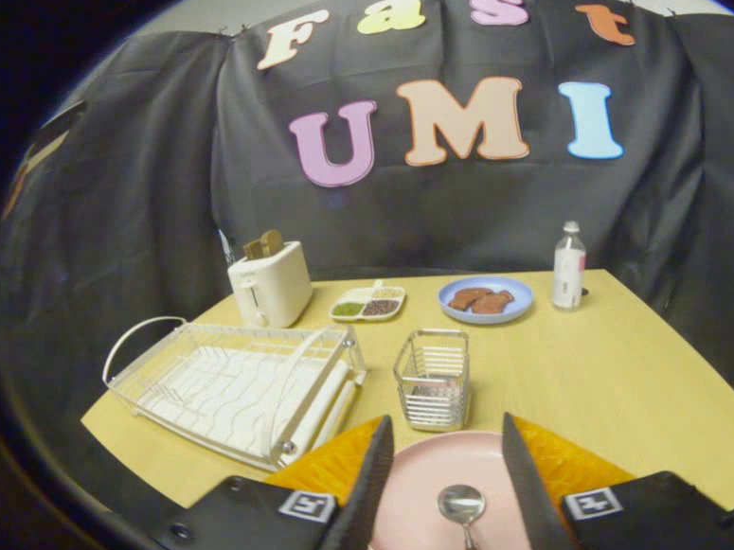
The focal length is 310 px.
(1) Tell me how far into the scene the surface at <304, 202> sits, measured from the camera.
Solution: 103.8 cm, roughly.
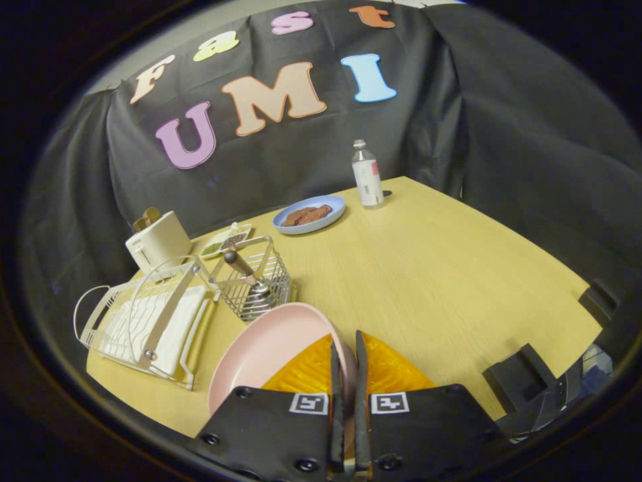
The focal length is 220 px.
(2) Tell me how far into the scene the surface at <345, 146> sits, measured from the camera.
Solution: 76.1 cm, roughly.
